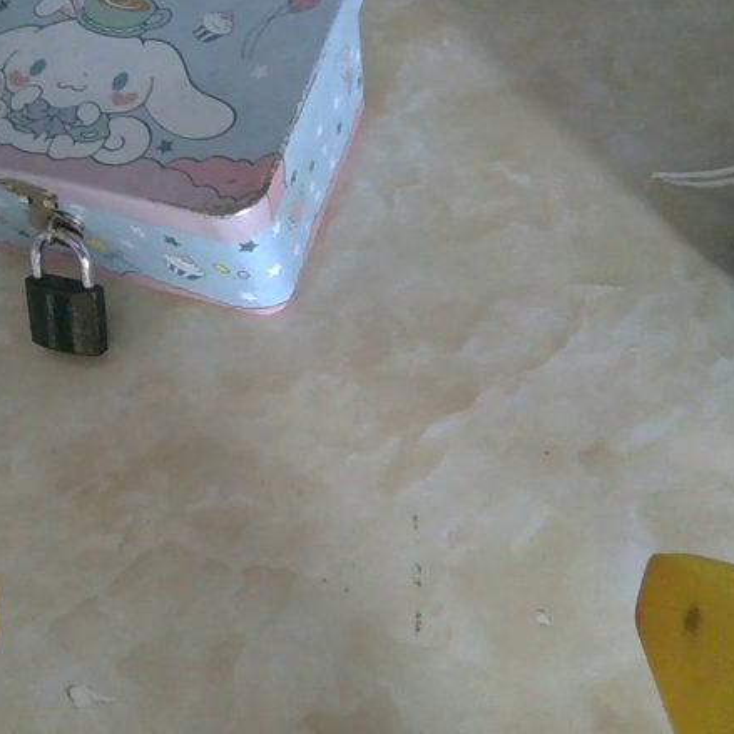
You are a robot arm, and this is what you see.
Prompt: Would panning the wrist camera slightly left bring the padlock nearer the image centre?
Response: yes

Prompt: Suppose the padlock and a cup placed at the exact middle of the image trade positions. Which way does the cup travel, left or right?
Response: left

